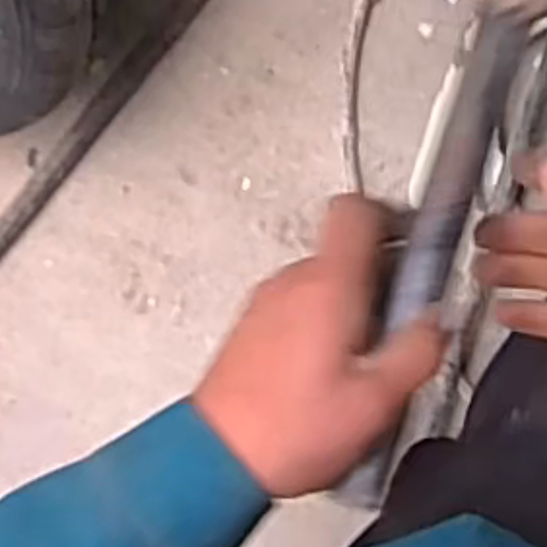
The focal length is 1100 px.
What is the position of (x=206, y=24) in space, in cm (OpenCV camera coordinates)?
(-5.7, -21.6, 95.8)

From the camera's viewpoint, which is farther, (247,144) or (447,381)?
(247,144)

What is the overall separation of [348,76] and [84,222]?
28.7 centimetres

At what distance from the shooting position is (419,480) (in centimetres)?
58.4

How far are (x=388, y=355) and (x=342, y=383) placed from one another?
23 mm

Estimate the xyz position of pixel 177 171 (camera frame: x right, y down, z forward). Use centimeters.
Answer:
(-8.4, -9.0, 98.1)

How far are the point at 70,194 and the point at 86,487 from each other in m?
0.602

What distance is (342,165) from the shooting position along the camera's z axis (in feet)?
2.966

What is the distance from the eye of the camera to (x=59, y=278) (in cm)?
103.3

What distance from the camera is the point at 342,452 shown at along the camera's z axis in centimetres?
44.6

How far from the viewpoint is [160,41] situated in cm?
97.2

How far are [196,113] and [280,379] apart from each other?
1.797 ft

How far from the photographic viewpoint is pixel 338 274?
18.51 inches

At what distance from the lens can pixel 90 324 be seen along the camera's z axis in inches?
40.32

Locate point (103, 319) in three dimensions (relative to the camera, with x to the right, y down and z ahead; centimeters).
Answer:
(-15.2, 4.1, 101.5)

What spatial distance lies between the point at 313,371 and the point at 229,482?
0.056 meters

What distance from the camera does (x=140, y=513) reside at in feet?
1.442

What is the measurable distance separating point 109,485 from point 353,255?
0.138 m

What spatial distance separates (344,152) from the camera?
901mm
